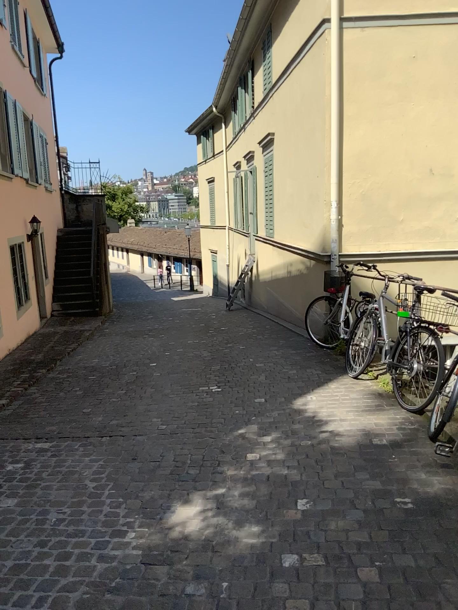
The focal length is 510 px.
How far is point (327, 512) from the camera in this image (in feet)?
8.69

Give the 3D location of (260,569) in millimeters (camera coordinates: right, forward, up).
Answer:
(131, 2217, -1163)

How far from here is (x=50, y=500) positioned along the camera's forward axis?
2.96 metres

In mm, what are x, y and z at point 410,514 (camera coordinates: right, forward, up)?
(916, 2582, -1076)

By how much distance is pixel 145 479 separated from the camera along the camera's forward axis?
10.4 feet

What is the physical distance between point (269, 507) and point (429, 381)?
7.53 ft

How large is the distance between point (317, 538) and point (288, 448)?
3.62ft

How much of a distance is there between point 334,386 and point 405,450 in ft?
5.38

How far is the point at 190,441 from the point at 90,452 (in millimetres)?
723

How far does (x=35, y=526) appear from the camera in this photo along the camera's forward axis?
2682 millimetres

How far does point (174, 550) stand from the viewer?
2.39 m

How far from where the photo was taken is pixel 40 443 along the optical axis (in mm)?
3920

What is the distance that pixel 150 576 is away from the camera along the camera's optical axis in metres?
2.21

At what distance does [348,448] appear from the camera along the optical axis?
3.44 metres

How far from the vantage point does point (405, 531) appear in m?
2.44

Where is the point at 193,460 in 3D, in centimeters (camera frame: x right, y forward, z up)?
(-25, 342, -105)
